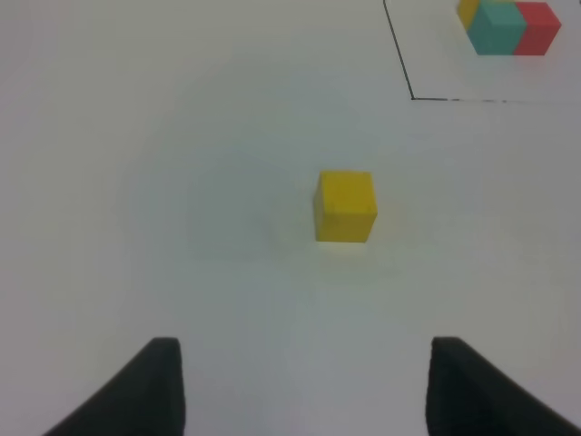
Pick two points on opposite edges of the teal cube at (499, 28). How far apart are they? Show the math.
True span: about 5.4 cm
Endpoints: (471, 26), (524, 30)
Apparent span = sqrt((524 - 471)^2 + (30 - 26)^2) = 53 px
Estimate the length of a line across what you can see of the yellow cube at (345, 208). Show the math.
True span: about 5.2 cm
Endpoints: (345, 171), (345, 241)
Apparent span = 241 - 171 = 70 px
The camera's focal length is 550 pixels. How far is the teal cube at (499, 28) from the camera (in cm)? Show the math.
Depth = focal length * true span / apparent span = 550 * 5.4 / 53 = 56.0 cm
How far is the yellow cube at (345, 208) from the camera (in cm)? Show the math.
Depth = focal length * true span / apparent span = 550 * 5.2 / 70 = 40.9 cm
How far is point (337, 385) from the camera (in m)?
0.352
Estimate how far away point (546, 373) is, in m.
0.374
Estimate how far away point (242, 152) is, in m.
0.461
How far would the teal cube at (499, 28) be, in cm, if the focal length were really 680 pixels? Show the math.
Depth = focal length * true span / apparent span = 680 * 5.4 / 53 = 69.3 cm
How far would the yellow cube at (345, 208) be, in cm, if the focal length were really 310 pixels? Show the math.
Depth = focal length * true span / apparent span = 310 * 5.2 / 70 = 23.0 cm
